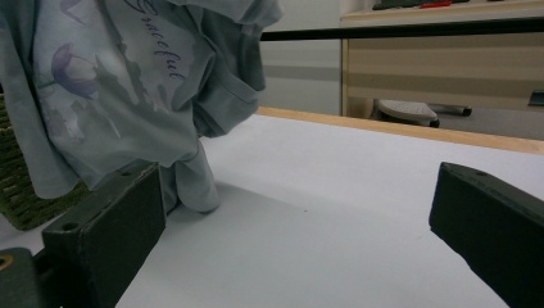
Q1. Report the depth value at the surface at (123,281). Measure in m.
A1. 0.069

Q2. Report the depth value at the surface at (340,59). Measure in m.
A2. 1.523

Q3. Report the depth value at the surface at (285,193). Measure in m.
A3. 0.343

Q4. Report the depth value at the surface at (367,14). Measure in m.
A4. 1.374

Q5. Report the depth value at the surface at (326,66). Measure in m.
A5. 1.580

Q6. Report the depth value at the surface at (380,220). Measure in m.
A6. 0.286

